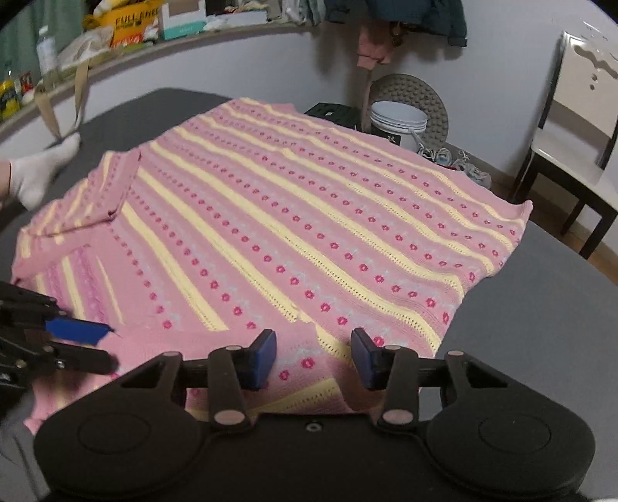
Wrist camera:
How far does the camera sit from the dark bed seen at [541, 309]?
That's 17.3 centimetres.
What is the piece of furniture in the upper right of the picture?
It is a chair with a pale back and seat and dark legs.
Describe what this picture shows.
A gripper with black and blue fingers is held over a pink cloth with yellow stripes and small flowers, partly spread on a dark grey surface in a cluttered room.
